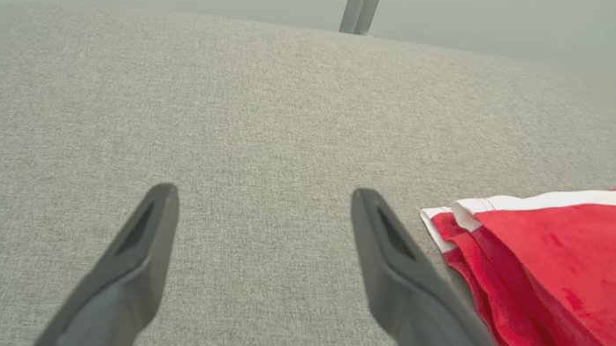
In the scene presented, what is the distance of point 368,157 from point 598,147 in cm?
22.2

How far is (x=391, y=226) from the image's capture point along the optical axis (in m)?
0.090

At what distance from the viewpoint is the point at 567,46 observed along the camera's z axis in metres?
0.904

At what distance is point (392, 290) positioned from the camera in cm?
7.9

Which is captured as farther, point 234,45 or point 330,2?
point 330,2

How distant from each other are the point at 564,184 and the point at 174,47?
33.1 cm

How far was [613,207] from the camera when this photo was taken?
0.913 ft

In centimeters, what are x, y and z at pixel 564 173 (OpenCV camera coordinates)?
(19.3, 0.0, 35.3)

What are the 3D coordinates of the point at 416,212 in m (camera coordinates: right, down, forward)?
(0.068, 0.025, 0.284)

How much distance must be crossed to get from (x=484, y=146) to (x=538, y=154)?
0.047 meters

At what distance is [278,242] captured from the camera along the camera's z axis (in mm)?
243

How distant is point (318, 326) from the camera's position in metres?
0.216

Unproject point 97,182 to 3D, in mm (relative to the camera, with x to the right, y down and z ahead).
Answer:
(-124, 5, 240)

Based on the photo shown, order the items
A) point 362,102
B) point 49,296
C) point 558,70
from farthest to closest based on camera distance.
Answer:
point 558,70, point 362,102, point 49,296

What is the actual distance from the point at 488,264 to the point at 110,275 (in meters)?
0.220

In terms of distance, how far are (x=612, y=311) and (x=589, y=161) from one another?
187 millimetres

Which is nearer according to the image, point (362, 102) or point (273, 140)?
point (273, 140)

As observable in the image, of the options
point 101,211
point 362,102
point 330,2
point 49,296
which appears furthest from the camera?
point 330,2

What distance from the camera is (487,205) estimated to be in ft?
0.917

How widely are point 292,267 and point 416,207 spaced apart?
0.321 ft

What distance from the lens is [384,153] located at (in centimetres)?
31.9

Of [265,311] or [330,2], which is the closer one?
[265,311]

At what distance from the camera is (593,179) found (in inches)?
14.05
